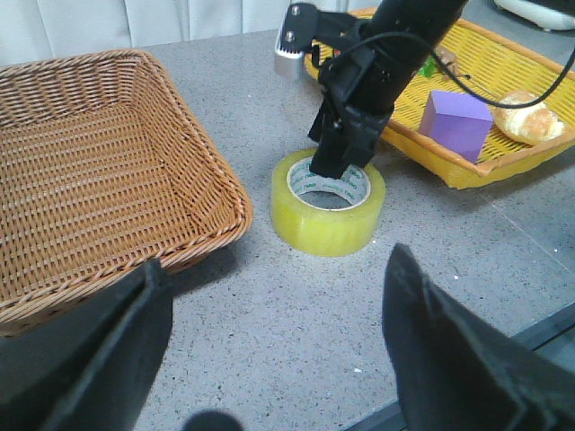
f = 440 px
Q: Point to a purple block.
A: x=456, y=124
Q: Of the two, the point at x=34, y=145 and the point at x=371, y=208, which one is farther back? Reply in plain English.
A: Ranking the point at x=34, y=145 and the point at x=371, y=208 by depth, the farther comes out as the point at x=34, y=145.
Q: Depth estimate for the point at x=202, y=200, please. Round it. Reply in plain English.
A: The distance from the camera to the point at x=202, y=200 is 41 centimetres.
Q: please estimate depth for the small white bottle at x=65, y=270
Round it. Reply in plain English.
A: I can't spot any small white bottle.
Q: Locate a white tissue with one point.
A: I can't spot any white tissue.
